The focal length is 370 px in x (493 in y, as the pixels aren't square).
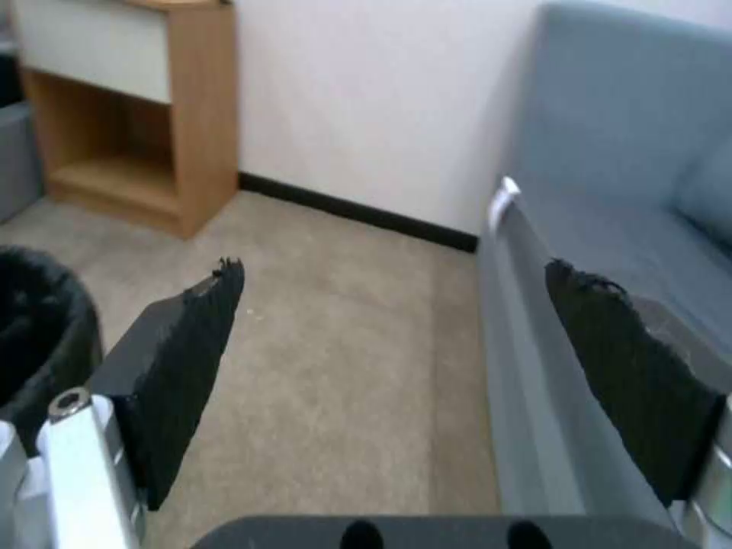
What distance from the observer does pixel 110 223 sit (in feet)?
3.288

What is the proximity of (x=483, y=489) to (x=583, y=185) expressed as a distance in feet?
2.035

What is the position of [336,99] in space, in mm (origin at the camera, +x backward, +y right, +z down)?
(-1119, -91, -398)

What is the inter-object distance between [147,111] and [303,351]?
0.872 m

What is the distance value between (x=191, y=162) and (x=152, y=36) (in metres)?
0.233

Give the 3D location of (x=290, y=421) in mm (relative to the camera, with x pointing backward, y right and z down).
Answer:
(-670, -138, 198)

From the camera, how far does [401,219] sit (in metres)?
1.218

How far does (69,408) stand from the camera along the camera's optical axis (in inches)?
2.76

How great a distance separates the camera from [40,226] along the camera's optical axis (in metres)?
0.935

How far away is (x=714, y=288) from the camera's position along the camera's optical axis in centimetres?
57.4

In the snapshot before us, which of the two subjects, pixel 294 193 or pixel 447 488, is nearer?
pixel 447 488

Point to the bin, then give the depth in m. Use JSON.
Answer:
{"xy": [38, 328], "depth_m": 0.434}

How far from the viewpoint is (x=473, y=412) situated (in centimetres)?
75.8

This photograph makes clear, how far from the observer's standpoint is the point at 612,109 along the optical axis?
2.843ft

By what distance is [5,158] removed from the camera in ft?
2.959

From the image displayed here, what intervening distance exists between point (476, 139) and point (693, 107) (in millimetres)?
489

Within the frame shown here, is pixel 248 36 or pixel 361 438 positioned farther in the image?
pixel 248 36
